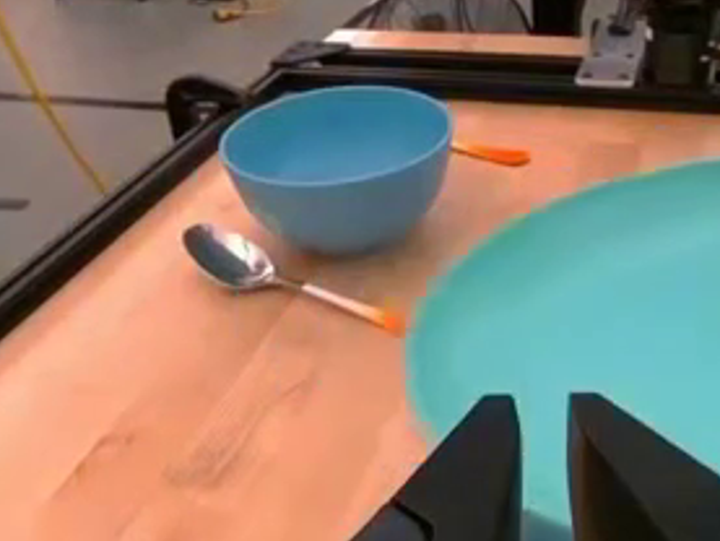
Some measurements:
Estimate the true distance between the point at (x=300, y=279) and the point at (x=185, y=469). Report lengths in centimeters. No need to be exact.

16 cm

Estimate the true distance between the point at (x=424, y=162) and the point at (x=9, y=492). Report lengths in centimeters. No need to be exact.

28 cm

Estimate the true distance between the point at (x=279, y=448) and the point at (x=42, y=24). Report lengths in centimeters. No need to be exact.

426 cm

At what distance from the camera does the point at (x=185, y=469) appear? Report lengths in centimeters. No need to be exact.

42 cm

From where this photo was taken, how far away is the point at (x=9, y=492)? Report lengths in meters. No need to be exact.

0.42 m

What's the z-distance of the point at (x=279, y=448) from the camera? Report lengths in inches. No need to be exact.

17 in

